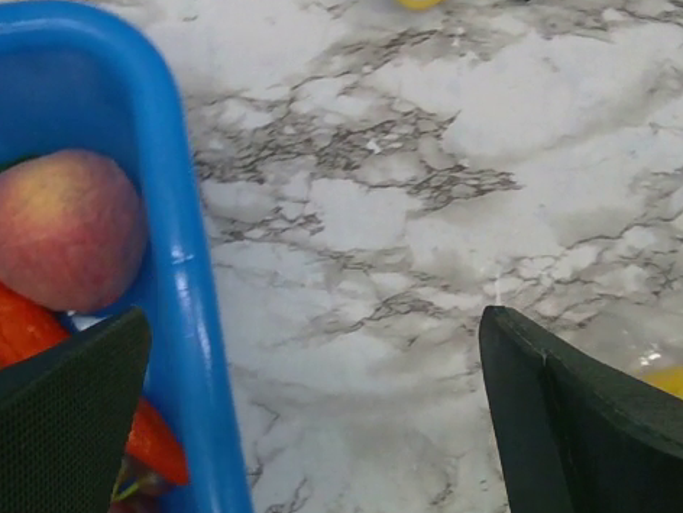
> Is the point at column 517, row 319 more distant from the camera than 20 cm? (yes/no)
no
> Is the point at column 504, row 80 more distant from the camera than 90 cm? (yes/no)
no
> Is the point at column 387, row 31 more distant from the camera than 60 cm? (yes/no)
no
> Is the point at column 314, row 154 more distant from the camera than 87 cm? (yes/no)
no
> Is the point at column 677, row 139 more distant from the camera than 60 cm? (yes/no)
no
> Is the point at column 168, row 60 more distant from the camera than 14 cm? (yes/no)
yes
